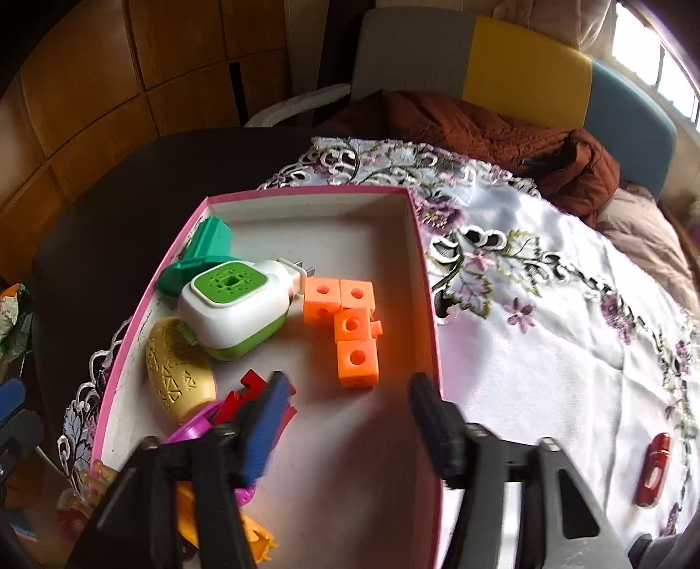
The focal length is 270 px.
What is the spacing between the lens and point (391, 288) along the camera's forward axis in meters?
0.180

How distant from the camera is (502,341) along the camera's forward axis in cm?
15.9

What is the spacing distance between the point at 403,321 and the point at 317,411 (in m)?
0.076

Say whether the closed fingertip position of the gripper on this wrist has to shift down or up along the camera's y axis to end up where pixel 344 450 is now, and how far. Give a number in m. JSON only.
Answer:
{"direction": "down", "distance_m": 0.038}

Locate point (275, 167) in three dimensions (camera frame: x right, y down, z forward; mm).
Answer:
(-93, -176, 301)

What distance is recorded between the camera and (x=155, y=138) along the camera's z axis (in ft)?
1.999

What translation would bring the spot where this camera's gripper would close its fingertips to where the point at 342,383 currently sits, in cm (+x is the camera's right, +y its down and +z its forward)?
(-0.4, 0.2, 0.3)

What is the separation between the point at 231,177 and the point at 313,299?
0.852 ft

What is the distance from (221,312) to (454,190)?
260 millimetres

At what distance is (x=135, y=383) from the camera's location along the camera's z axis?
0.136 meters

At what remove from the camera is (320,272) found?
0.192 meters

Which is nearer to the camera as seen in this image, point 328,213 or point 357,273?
point 357,273

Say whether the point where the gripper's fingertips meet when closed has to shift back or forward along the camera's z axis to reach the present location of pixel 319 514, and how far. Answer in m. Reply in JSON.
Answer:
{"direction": "back", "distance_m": 0.024}

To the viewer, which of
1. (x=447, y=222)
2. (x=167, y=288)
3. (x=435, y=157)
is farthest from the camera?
(x=435, y=157)

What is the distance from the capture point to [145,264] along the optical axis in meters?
0.217

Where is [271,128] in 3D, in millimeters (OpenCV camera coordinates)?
(-139, -325, 399)

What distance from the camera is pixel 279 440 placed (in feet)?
0.421

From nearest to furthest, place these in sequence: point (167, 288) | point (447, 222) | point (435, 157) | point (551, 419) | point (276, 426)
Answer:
point (276, 426) → point (551, 419) → point (167, 288) → point (447, 222) → point (435, 157)

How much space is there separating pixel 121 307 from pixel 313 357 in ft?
0.653

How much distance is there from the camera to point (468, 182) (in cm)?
27.1

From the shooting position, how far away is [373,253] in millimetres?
199

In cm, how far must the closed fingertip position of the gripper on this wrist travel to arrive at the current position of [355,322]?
3.2

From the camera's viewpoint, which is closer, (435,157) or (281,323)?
(281,323)

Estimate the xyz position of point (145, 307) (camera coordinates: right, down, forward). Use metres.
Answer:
(-0.145, 0.001, 0.153)

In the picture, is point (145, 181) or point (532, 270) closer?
point (532, 270)

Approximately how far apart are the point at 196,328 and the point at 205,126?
1.082 meters

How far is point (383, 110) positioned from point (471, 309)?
0.610 metres
